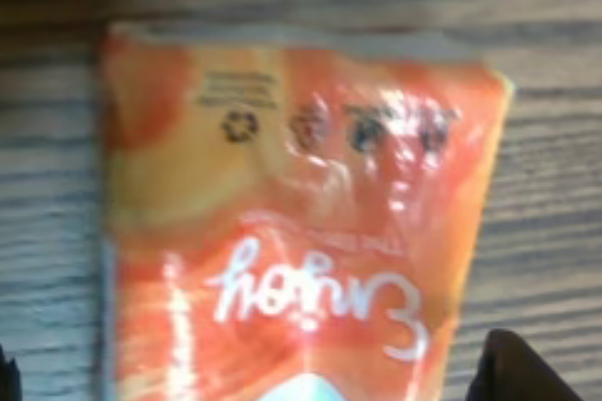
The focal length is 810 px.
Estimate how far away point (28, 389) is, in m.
0.137
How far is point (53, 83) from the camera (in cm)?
12.2
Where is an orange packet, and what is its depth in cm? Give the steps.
Pixel: (299, 140)
Edges: (108, 285), (461, 285)
Apparent size = 461 − 108 = 353 px
Real size ≈ 4.5 cm
Depth = focal length × real size ÷ apparent size = 810 × 4.5 ÷ 353 = 10.3 cm
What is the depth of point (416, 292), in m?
0.101
